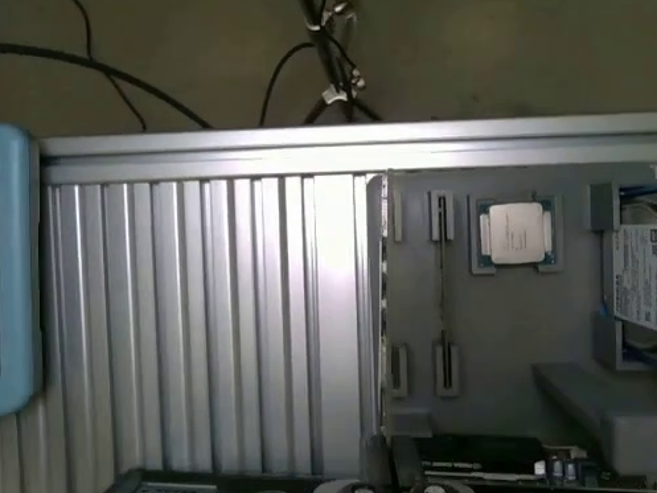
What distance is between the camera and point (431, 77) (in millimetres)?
1208

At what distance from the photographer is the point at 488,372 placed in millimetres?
382

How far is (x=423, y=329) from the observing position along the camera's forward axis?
38.6 centimetres

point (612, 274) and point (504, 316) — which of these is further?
point (504, 316)

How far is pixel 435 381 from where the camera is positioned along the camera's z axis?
38.3 centimetres

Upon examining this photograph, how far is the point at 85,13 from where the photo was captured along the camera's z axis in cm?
128.8

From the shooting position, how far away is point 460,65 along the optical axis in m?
1.203

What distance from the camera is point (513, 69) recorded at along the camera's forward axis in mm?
1192

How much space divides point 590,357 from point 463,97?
0.937 meters

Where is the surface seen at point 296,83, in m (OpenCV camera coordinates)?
(-0.074, -0.382, 1.230)

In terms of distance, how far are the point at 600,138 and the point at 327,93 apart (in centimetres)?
53.6

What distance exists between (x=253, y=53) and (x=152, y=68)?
24.8cm

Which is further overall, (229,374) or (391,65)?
(391,65)

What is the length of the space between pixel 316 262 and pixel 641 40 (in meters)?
1.166

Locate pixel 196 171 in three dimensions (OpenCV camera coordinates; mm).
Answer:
(-101, -58, 403)

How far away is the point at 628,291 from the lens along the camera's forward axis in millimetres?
328

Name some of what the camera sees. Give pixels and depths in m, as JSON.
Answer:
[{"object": "grey tray", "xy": [505, 353], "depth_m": 0.381}, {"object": "ribbed metal table", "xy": [216, 328], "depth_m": 0.409}]

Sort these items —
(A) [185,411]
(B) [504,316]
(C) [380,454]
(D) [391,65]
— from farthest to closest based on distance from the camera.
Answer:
(D) [391,65] > (A) [185,411] > (B) [504,316] > (C) [380,454]
